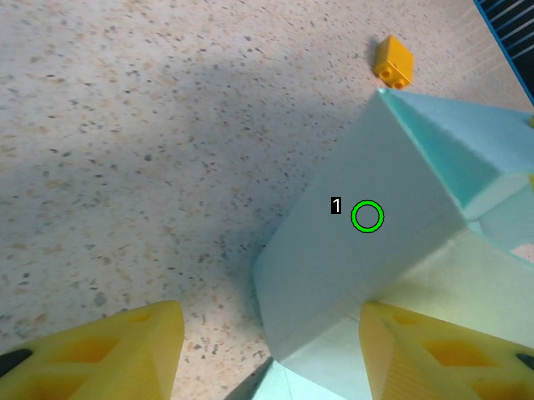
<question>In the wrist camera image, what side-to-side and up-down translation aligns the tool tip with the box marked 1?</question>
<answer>3 centimetres to the right and 3 centimetres up, then it's aligned.</answer>
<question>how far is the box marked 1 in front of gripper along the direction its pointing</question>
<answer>Close to 1 centimetre.</answer>
